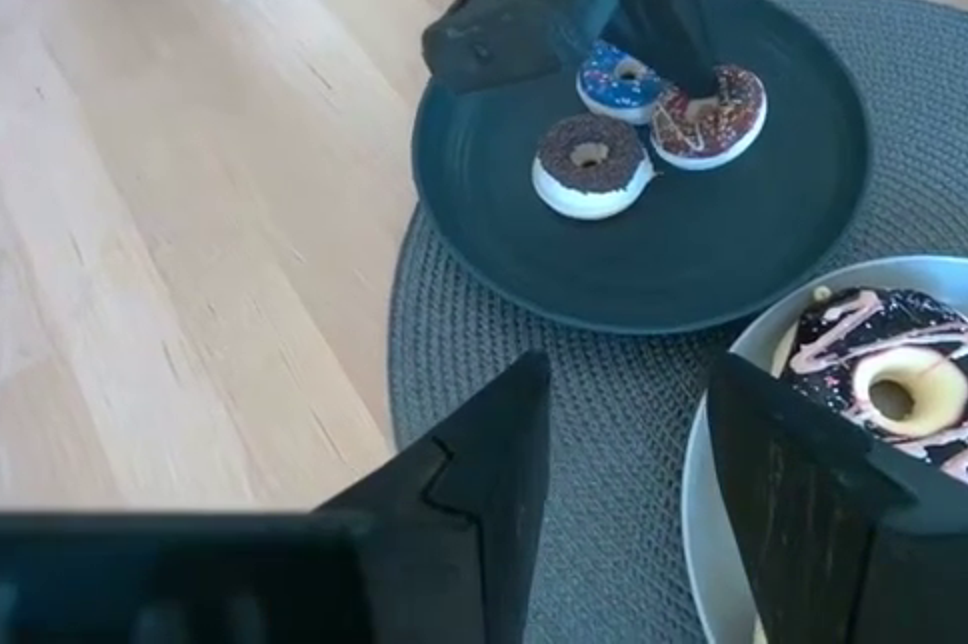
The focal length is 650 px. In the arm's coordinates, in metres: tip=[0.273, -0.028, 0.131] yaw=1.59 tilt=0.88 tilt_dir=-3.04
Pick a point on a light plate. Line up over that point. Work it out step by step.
Light plate: at (705, 509)
Spot straight below the gripper: (640, 529)
Error right in the image ~ 0.022 m
Error up in the image ~ 0.004 m
Image right, in the arm's axes = (cos(yaw), sin(yaw)) = (cos(1.59), sin(1.59)) = (-0.019, 1.000)
Image up, in the arm's axes = (-sin(yaw), cos(yaw)) = (-1.000, -0.019)
Move = error right * image right + error up * image up = 0.022 * (-0.019, 1.000) + 0.004 * (-1.000, -0.019) = (-0.004, 0.022) m
Goal = tip + move = (0.273, -0.028) + (-0.004, 0.022) = (0.269, -0.006) m
Length of the move = sqrt((-0.004)**2 + 0.022**2) = 0.022 m
Lined up before the move (within 0.02 m)? 0.022 >= 0.02, so no
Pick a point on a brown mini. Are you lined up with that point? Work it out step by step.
Brown mini: at (591, 163)
Spot straight below the gripper: (640, 529)
Error right in the image ~ -0.014 m
Error up in the image ~ 0.146 m
Image right, in the arm's axes = (cos(yaw), sin(yaw)) = (cos(1.59), sin(1.59)) = (-0.019, 1.000)
Image up, in the arm's axes = (-sin(yaw), cos(yaw)) = (-1.000, -0.019)
Move = error right * image right + error up * image up = -0.014 * (-0.019, 1.000) + 0.146 * (-1.000, -0.019) = (-0.146, -0.017) m
Goal = tip + move = (0.273, -0.028) + (-0.146, -0.017) = (0.127, -0.045) m
Length of the move = sqrt((-0.146)**2 + (-0.017)**2) = 0.147 m
Lined up (within 0.02 m)? 0.147 >= 0.02, so no
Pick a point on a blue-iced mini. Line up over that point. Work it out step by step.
Blue-iced mini: at (617, 77)
Spot straight below the gripper: (640, 529)
Error right in the image ~ -0.002 m
Error up in the image ~ 0.195 m
Image right, in the arm's axes = (cos(yaw), sin(yaw)) = (cos(1.59), sin(1.59)) = (-0.019, 1.000)
Image up, in the arm's axes = (-sin(yaw), cos(yaw)) = (-1.000, -0.019)
Move = error right * image right + error up * image up = -0.002 * (-0.019, 1.000) + 0.195 * (-1.000, -0.019) = (-0.195, -0.006) m
Goal = tip + move = (0.273, -0.028) + (-0.195, -0.006) = (0.078, -0.034) m
Length of the move = sqrt((-0.195)**2 + (-0.006)**2) = 0.195 m
Lined up before the move (within 0.02 m)? 0.195 >= 0.02, so no
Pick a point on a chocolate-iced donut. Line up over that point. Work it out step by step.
Chocolate-iced donut: at (901, 389)
Spot straight below the gripper: (640, 529)
Error right in the image ~ 0.095 m
Error up in the image ~ 0.044 m
Image right, in the arm's axes = (cos(yaw), sin(yaw)) = (cos(1.59), sin(1.59)) = (-0.019, 1.000)
Image up, in the arm's axes = (-sin(yaw), cos(yaw)) = (-1.000, -0.019)
Move = error right * image right + error up * image up = 0.095 * (-0.019, 1.000) + 0.044 * (-1.000, -0.019) = (-0.046, 0.094) m
Goal = tip + move = (0.273, -0.028) + (-0.046, 0.094) = (0.227, 0.066) m
Length of the move = sqrt((-0.046)**2 + 0.094**2) = 0.105 m
Lined up before the move (within 0.02 m)? 0.105 >= 0.02, so no
